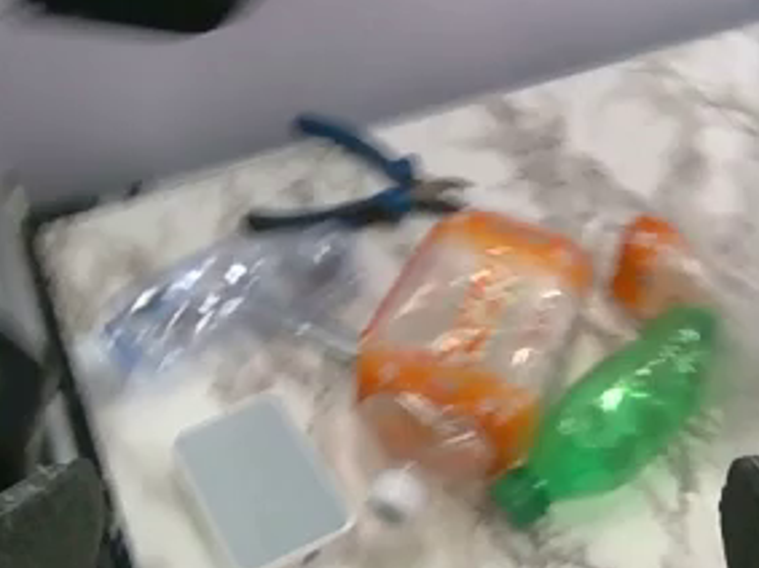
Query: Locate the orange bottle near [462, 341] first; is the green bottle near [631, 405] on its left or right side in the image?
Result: right
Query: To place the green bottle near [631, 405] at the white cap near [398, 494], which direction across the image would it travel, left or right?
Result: left
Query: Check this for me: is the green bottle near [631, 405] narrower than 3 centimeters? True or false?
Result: false
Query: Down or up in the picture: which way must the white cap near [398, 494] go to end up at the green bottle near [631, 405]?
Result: up
